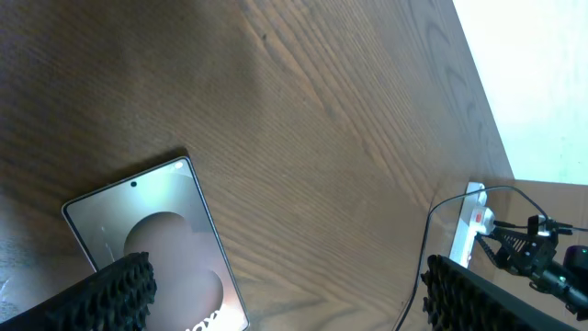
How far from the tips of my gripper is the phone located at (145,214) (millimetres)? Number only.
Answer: 136
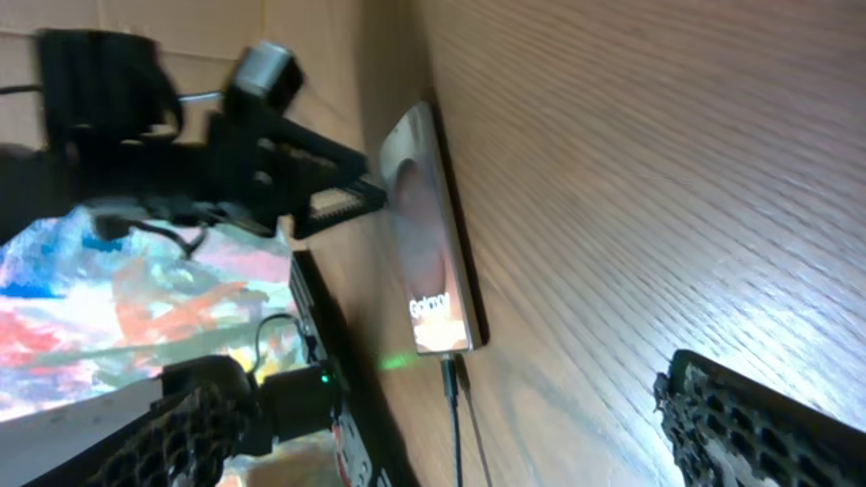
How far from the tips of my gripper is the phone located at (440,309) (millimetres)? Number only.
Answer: 181
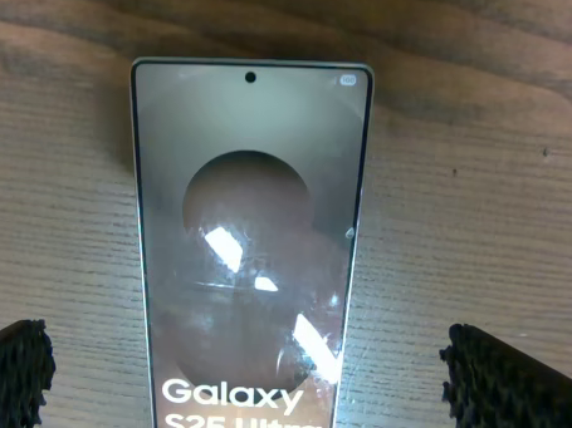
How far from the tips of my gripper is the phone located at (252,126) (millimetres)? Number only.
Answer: 70
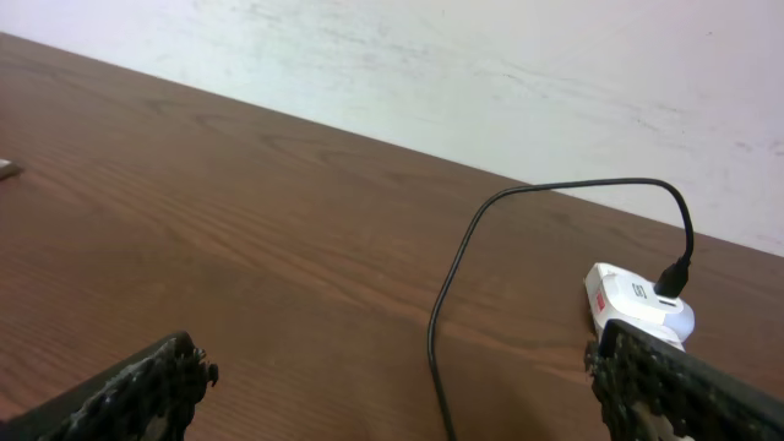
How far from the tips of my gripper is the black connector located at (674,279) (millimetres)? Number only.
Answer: 316
